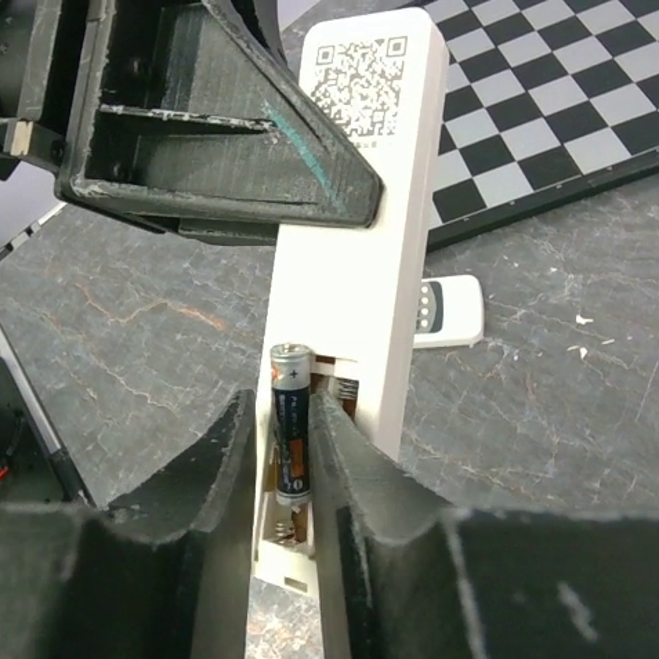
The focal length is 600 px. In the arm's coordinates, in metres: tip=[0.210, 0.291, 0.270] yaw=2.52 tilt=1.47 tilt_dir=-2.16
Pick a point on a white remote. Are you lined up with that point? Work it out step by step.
White remote: pixel (452, 314)
Going straight down, the gripper lands at: (282, 400)
Error right in the picture: about 0.042 m
Error up in the picture: about 0.177 m
Picture right, in the arm's axes = (cos(yaw), sin(yaw)) = (cos(2.52), sin(2.52)) = (-0.813, 0.582)
Picture up, in the arm's axes = (-sin(yaw), cos(yaw)) = (-0.582, -0.813)
Move = error right * picture right + error up * picture up = 0.042 * (-0.813, 0.582) + 0.177 * (-0.582, -0.813) = (-0.137, -0.119) m
Goal = tip + move = (0.210, 0.291) + (-0.137, -0.119) = (0.073, 0.172) m
Distance to move = sqrt((-0.137)^2 + (-0.119)^2) = 0.181 m
Lined up (within 0.02 m)? 0.181 >= 0.02, so no
